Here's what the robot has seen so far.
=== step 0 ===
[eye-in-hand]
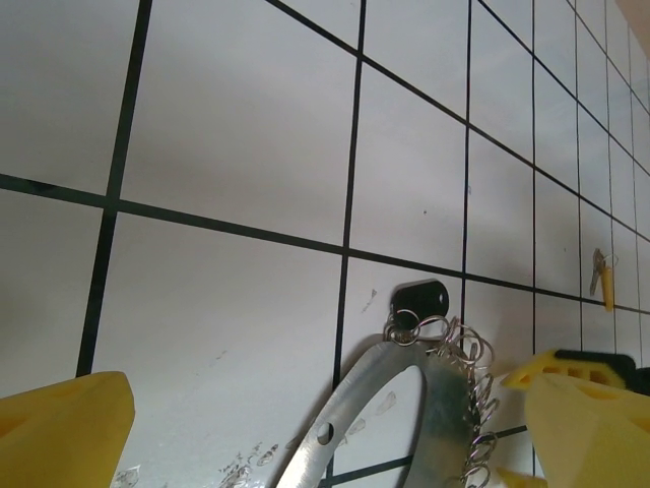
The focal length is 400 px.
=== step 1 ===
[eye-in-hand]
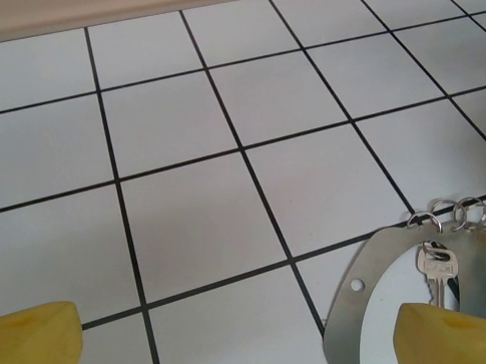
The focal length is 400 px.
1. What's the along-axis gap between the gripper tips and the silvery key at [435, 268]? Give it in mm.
142 millimetres
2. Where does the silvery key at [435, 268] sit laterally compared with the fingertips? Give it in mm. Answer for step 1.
right 134 millimetres
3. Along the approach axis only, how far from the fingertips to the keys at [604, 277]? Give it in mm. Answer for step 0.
289 millimetres
